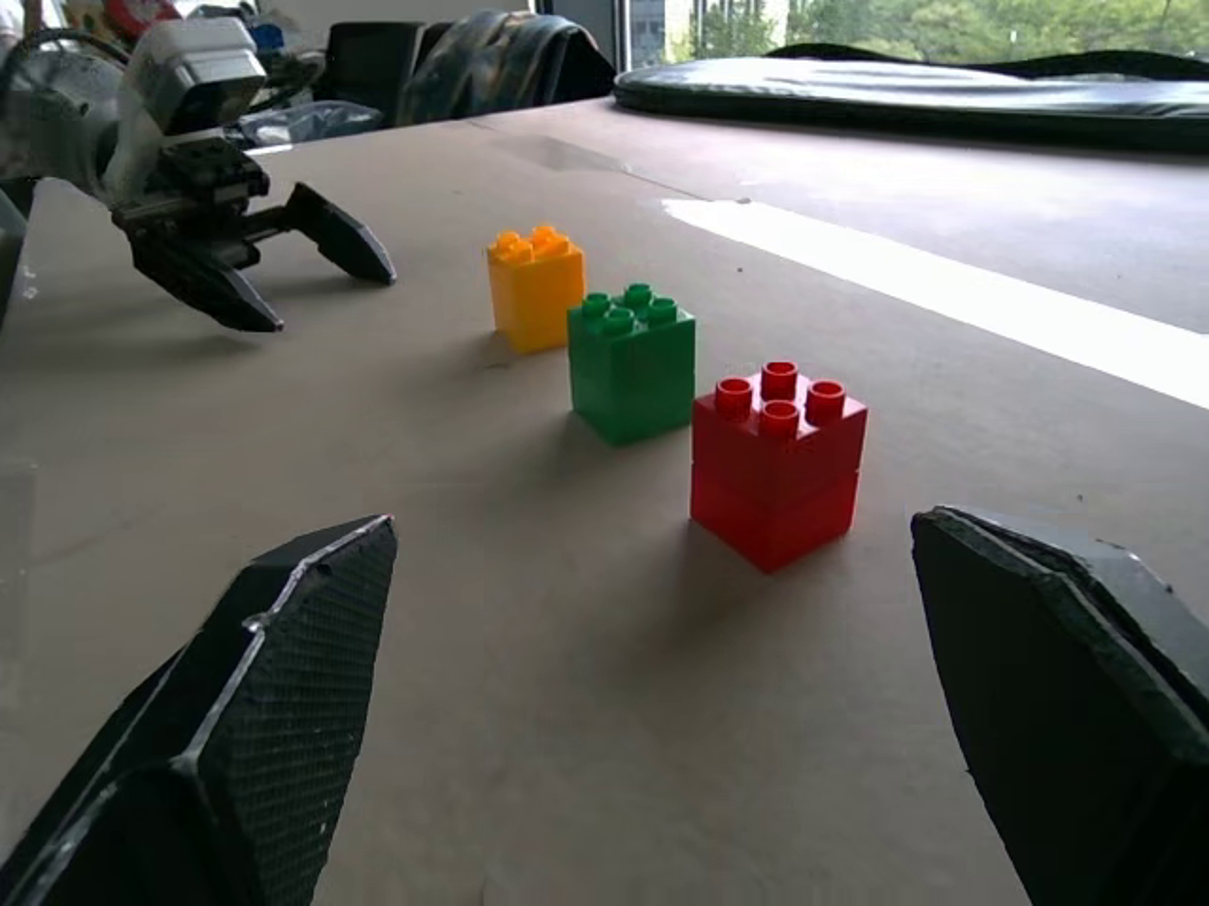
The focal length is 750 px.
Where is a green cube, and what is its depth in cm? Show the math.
Location: (631, 344)
Endpoints: (631, 285), (631, 440)
Apparent size = 440 - 285 = 155 px
True size ≈ 4.9 cm
Depth = focal length × true size / apparent size = 750 × 4.9 / 155 = 23.7 cm
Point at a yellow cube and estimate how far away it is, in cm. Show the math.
Location: (539, 272)
Endpoints: (533, 232), (544, 348)
Apparent size = √((544 - 533)² + (348 - 232)²) = 117 px
True size ≈ 4.5 cm
Depth = focal length × true size / apparent size = 750 × 4.5 / 117 = 28.8 cm
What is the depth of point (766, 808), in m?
0.131
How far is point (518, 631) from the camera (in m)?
0.170
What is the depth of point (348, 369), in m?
0.289
